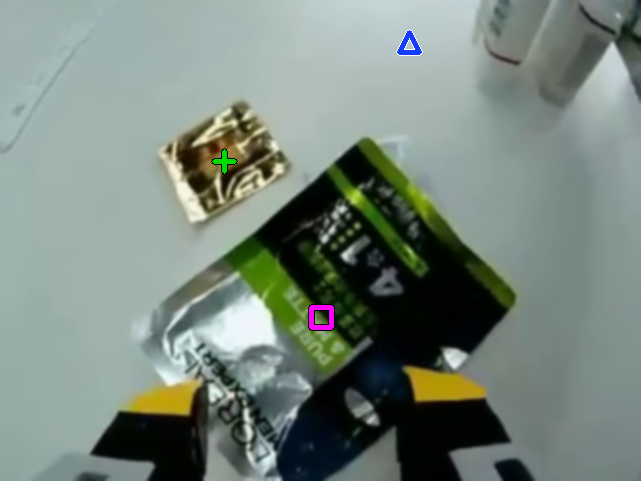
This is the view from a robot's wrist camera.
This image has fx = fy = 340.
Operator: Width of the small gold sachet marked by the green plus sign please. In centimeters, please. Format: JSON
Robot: {"estimate_cm": 6.4}
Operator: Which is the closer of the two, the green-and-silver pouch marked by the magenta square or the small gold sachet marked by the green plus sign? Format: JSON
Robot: {"estimate": "green-and-silver pouch"}
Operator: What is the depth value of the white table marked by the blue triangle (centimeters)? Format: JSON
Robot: {"estimate_cm": 22.0}
